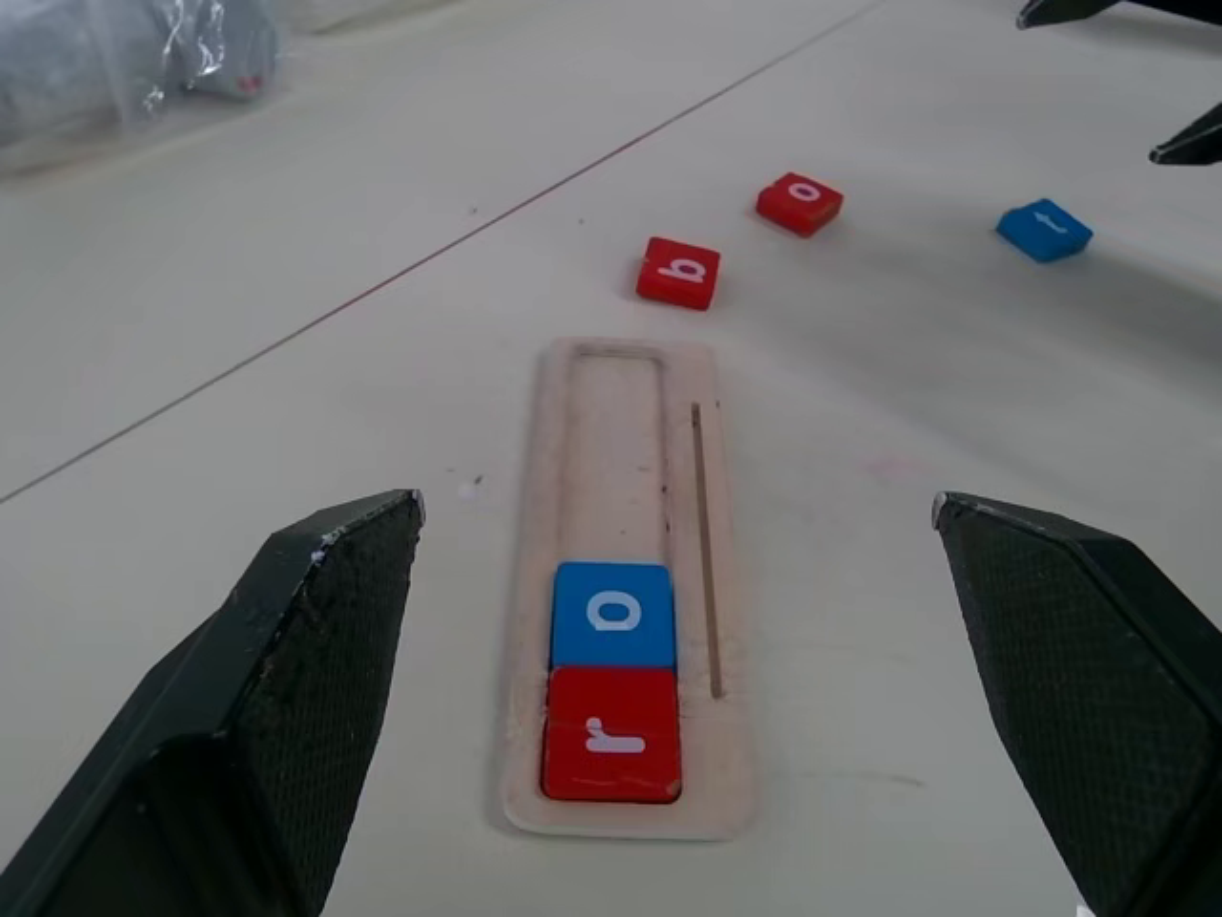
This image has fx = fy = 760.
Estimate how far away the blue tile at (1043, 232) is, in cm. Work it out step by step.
Real span ≈ 3.4 cm
Opposite edges: (1011, 209), (1075, 254)
Apparent span = sqrt((1075 - 1011)^2 + (254 - 209)^2) = 78 px
Depth = focal length * real span / apparent span = 760 * 3.4 / 78 = 33.1 cm
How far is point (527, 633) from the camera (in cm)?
18.5
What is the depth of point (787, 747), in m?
0.17
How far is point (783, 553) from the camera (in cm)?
20.9
